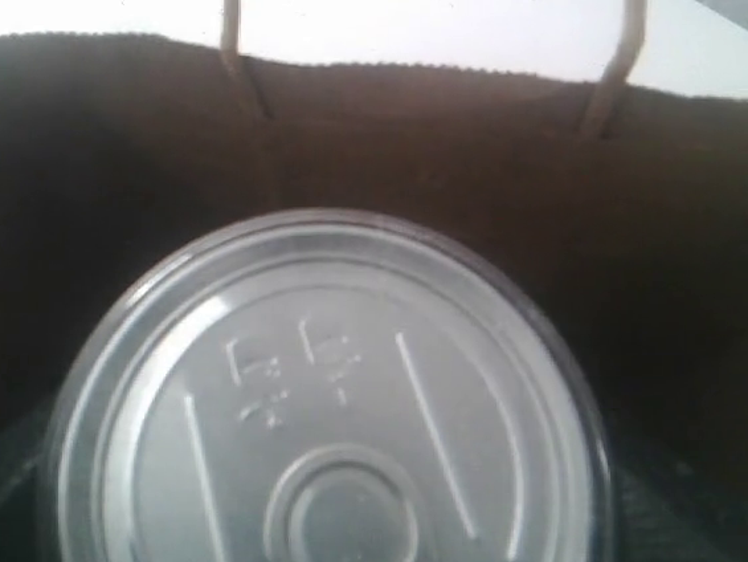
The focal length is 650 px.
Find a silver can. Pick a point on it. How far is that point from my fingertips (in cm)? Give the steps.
Where the fingertips would meet: at (319, 416), depth ≈ 12.0 cm
Silver can: at (330, 418), depth ≈ 8.5 cm
Forward = object depth - fingertip depth = 8.5 - 12.0 = -3.5 cm
Right of the fingertips ≈ 0.2 cm
Down from the fingertips ≈ -0.9 cm
Distance = √(forward² + right² + down²) = √((-3.5)² + 0.2² + (-0.9)²) = 3.6 cm
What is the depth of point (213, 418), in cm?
8.5
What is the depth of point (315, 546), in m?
0.080
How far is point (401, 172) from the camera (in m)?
0.149
